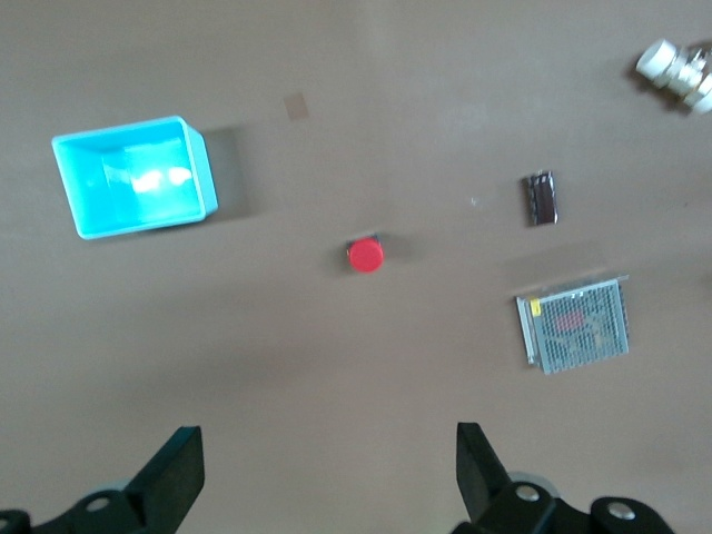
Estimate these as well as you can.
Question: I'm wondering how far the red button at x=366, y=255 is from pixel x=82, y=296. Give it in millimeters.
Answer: 381

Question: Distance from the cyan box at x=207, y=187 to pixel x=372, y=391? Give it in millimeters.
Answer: 336

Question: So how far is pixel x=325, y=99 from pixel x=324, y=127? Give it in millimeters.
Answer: 32

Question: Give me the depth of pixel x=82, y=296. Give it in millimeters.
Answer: 558

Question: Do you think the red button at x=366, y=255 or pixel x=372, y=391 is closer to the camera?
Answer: red button at x=366, y=255

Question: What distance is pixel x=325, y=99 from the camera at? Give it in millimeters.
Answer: 515

